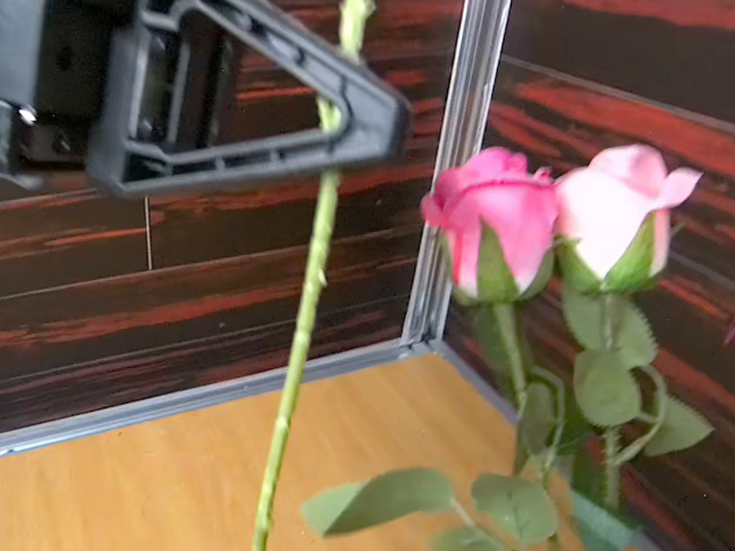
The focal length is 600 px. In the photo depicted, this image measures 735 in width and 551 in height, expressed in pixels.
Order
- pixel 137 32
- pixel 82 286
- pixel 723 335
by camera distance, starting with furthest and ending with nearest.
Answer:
pixel 82 286 → pixel 723 335 → pixel 137 32

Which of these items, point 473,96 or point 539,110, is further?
point 473,96

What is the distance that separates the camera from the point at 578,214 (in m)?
0.283

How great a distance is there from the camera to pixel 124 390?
0.770 metres

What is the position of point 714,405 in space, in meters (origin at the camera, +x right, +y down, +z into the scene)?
(0.295, 0.109, 0.643)

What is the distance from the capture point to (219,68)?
0.547 ft

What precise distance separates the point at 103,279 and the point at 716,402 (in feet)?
2.070

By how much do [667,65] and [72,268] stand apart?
631 mm

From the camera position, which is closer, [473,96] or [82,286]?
[82,286]

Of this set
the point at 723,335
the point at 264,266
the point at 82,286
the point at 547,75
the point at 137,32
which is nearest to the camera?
the point at 137,32

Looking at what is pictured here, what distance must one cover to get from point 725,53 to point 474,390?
45.0 cm

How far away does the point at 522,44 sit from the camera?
0.763m

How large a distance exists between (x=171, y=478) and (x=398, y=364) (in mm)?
367

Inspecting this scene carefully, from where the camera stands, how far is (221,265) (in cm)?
76.5

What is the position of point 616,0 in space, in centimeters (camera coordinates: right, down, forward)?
(22.4, -24.6, 65.5)

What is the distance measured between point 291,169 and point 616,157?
0.589 feet

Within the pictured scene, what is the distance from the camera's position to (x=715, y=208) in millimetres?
612

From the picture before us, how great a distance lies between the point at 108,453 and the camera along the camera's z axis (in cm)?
65.0

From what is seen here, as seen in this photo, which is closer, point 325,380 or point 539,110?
point 539,110

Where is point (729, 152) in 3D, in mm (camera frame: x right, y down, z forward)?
(285, -96, 596)

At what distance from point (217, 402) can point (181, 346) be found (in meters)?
0.088

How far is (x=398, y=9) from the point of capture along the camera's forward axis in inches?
29.07

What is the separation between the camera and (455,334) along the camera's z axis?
3.029 feet
